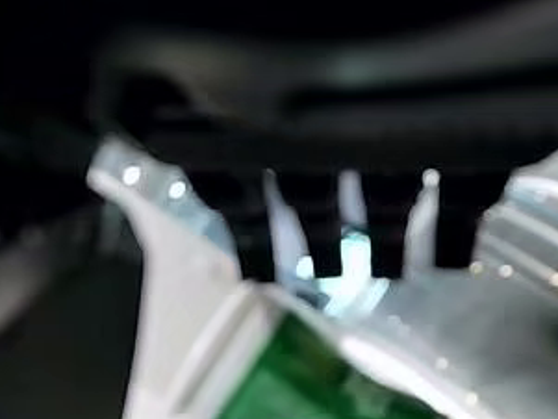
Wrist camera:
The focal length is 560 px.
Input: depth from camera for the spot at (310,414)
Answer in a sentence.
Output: In this image, the depth of the spot at (310,414) is roughly 16.1 cm.
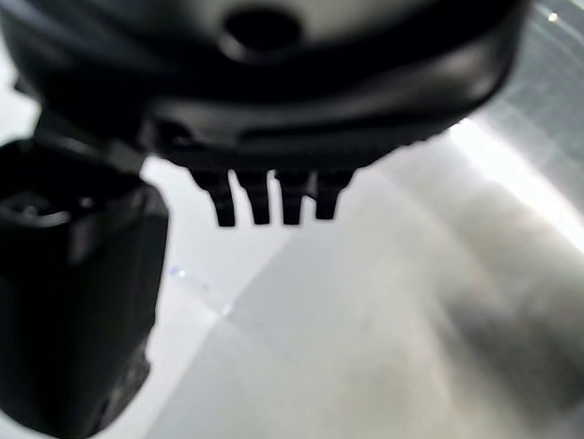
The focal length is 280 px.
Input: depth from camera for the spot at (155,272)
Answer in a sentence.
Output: In this image, the depth of the spot at (155,272) is roughly 8.4 cm.
